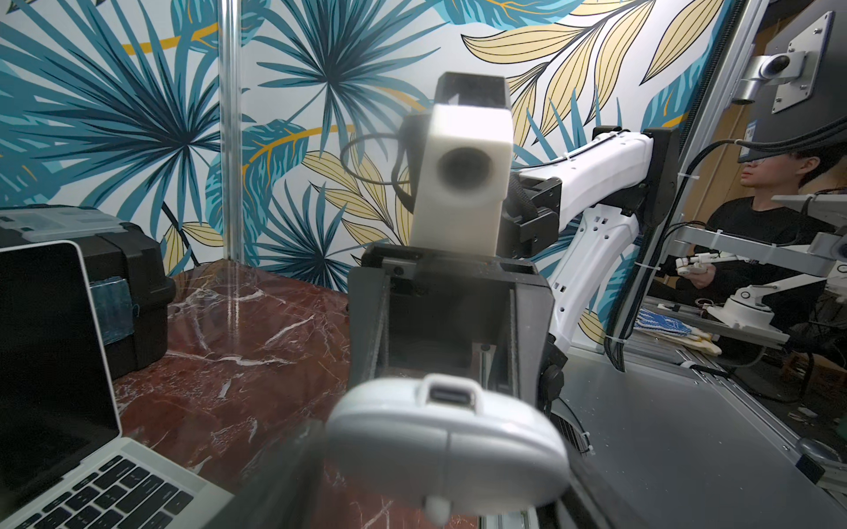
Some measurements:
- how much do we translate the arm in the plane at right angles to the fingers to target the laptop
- 324 millimetres to the left / 209 millimetres down.
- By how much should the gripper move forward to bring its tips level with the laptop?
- 101 millimetres.
